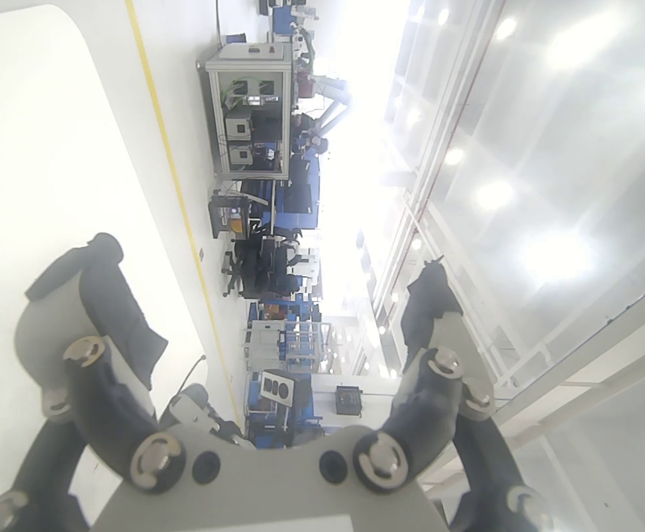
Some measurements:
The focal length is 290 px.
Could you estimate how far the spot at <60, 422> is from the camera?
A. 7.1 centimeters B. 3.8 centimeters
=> A. 7.1 centimeters
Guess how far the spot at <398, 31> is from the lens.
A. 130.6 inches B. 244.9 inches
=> B. 244.9 inches
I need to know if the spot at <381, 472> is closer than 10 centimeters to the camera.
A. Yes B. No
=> A. Yes
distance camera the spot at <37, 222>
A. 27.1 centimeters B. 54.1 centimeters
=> A. 27.1 centimeters
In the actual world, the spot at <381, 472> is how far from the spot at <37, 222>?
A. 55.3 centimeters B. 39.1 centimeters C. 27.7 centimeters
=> B. 39.1 centimeters
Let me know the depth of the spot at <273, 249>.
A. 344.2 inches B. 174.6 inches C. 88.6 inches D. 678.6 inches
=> B. 174.6 inches
